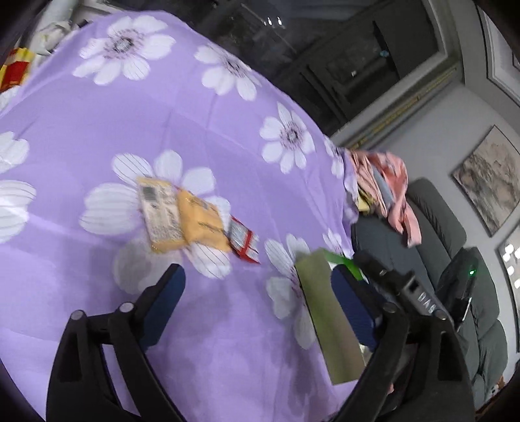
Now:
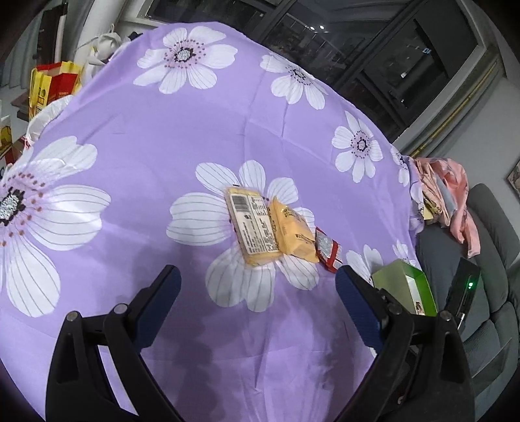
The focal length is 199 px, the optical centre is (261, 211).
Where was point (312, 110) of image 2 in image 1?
[241, 101]
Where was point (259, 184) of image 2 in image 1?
[175, 174]
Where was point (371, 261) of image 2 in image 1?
[295, 251]
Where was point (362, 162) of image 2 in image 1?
[292, 153]
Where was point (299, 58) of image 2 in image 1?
[243, 51]
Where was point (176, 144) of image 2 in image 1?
[99, 136]
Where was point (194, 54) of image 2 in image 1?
[132, 44]
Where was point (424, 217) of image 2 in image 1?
[359, 209]
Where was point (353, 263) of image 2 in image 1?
[272, 251]
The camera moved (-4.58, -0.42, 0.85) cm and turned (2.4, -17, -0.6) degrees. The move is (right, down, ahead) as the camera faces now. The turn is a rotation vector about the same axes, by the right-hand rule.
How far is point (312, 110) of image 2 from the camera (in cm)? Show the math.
In image 1: (241, 101)
Lens distortion: too large to triangulate
Depth by eye ≈ 49.2 cm
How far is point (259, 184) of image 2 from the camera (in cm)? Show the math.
In image 1: (175, 174)
Lens distortion: too large to triangulate
Depth by eye ≈ 33.3 cm
